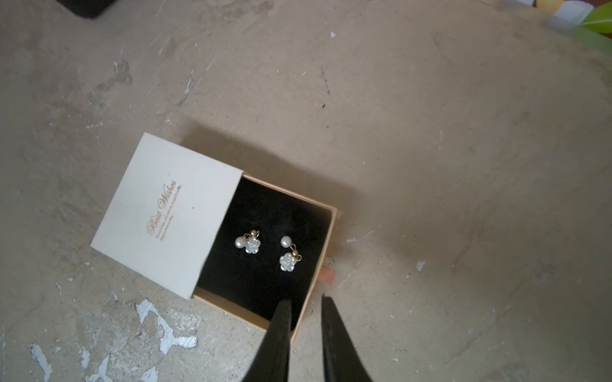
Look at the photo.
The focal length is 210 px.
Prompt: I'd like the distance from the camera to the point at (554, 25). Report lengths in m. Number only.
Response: 0.195

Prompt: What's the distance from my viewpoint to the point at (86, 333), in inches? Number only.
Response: 7.4

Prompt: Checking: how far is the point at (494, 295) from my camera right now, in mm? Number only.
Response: 157

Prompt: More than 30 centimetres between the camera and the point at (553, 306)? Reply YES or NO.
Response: NO

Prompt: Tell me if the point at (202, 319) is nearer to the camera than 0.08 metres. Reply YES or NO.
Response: NO

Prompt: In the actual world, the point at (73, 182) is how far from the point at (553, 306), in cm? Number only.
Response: 42.2

